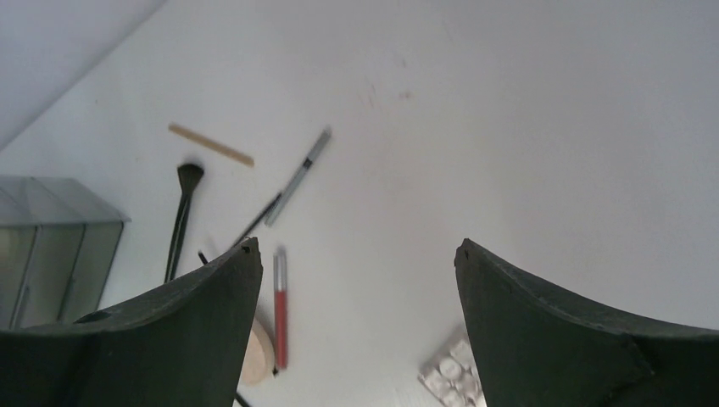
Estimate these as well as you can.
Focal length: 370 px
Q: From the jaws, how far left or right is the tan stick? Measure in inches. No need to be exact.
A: 6 inches left.
